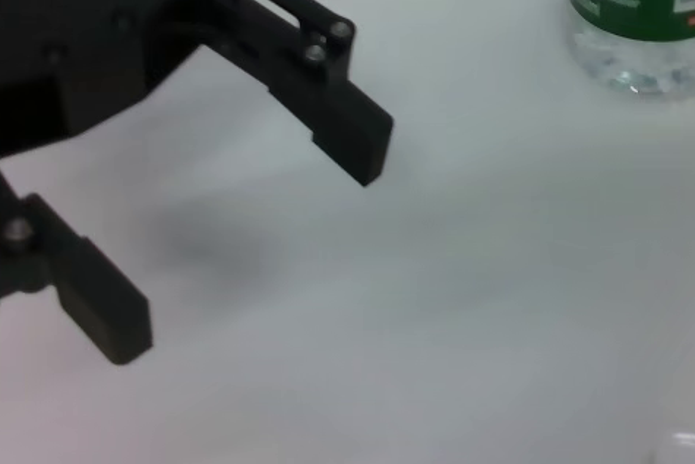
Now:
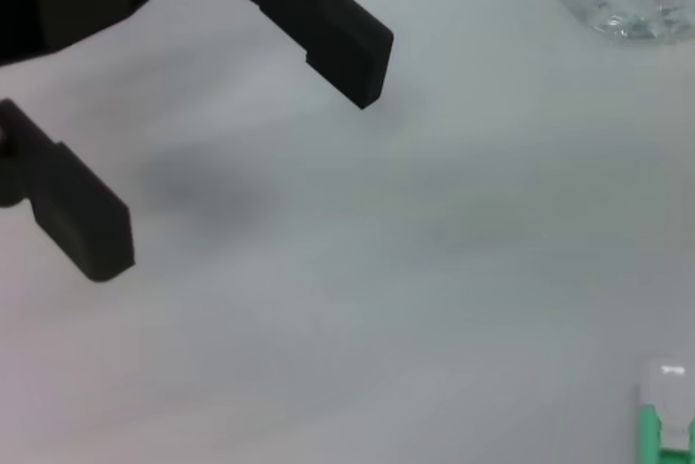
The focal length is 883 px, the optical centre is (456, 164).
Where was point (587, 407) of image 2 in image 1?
out of view
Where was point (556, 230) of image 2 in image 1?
[569, 291]
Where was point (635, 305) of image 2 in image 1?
[647, 369]
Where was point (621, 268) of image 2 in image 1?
[633, 331]
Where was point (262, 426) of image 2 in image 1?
out of view
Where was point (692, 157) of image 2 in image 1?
out of view
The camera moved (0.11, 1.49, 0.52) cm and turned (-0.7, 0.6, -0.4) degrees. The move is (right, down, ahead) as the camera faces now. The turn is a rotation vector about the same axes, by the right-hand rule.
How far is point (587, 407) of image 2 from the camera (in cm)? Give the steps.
Match in image 1: out of view, so can't triangulate
Depth by eye ≈ 21.6 cm
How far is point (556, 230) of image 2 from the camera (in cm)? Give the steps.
Match in image 1: (569, 291)
Lens distortion: small
Without the rotation = (569, 291) rotated by (0.7, -0.6, 0.4) degrees = (559, 281)
Shift in y = 281 - 230 = 51 px
Pixels from centre = 281 - 164 = 117 px
Depth = (focal length × move down - pixels from centre × move ahead) / shift = (883 × 1.49 - 117 × 0.52) / 51 = (1315.67 - 60.84) / 51 = 1254.83 / 51 = 24.6 cm
